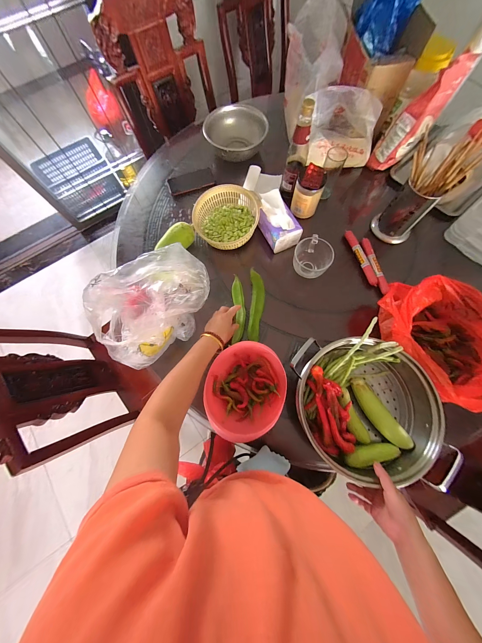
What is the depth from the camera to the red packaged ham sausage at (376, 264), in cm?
64.0
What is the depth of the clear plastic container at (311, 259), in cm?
62.2
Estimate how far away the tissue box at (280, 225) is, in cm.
64.2
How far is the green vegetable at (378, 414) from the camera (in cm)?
52.2
